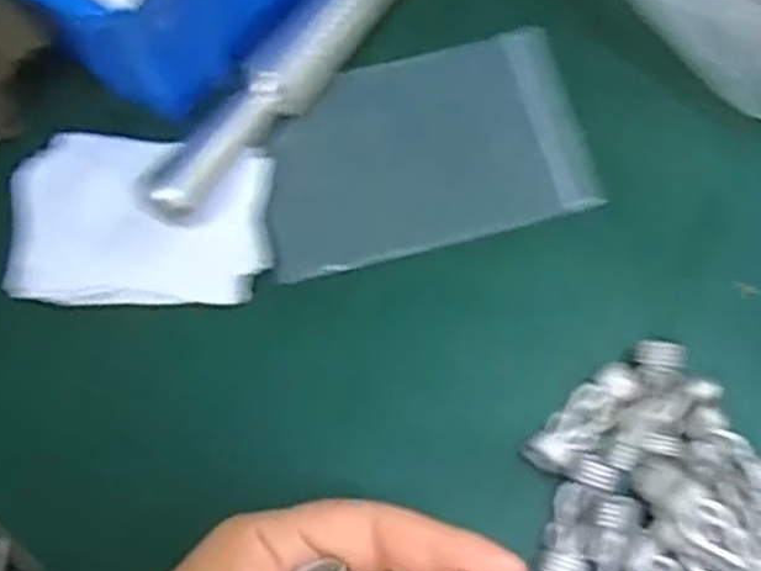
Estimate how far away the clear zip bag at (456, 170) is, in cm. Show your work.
Edge pixels: (267, 214), (584, 135)
Actual size ≈ 12.4 cm
Size in pixels = √((584 − 267)² + (214 − 135)²) = 327 px
Focal length ≈ 940 px
Depth = focal length × actual size ÷ size in pixels = 940 × 12.4 ÷ 327 = 35.6 cm
